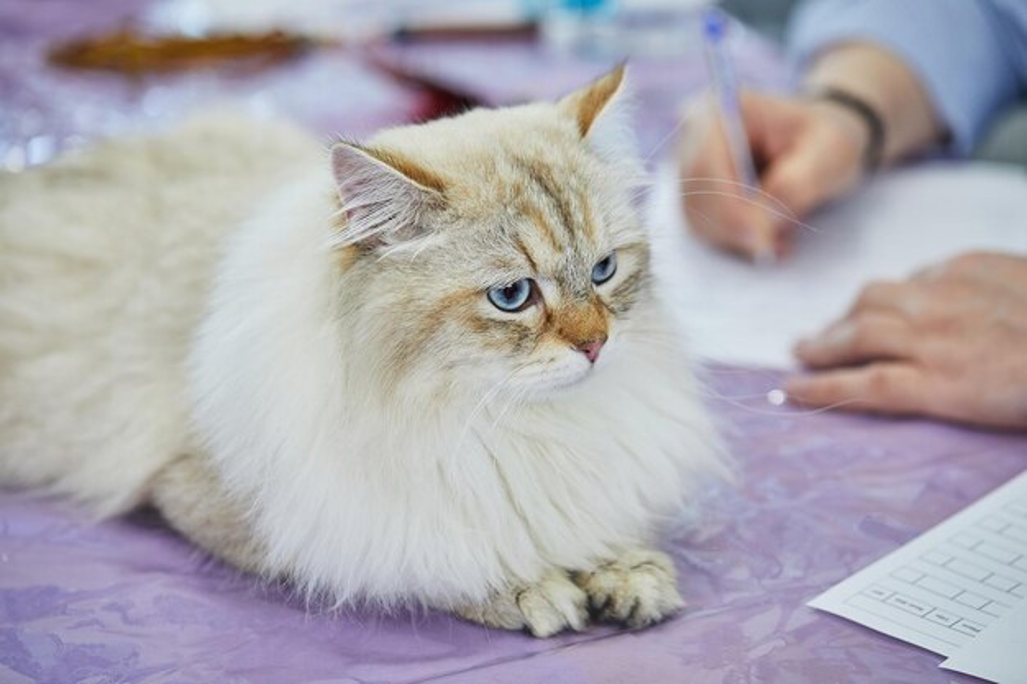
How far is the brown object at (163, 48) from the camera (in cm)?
137.7
